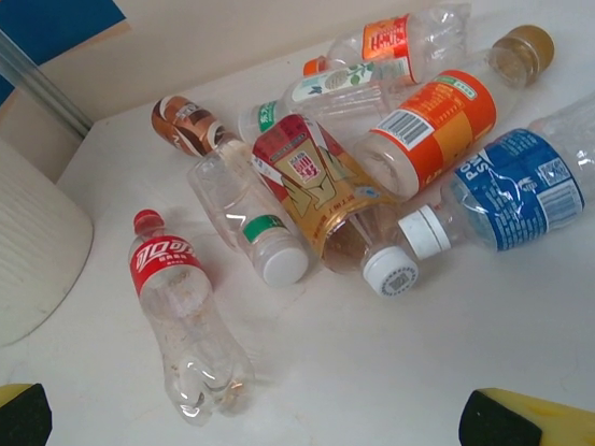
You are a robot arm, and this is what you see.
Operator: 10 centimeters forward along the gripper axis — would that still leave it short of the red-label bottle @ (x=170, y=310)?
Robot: yes
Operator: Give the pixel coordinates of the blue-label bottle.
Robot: (x=514, y=186)
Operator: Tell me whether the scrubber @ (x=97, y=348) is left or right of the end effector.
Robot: not in this picture
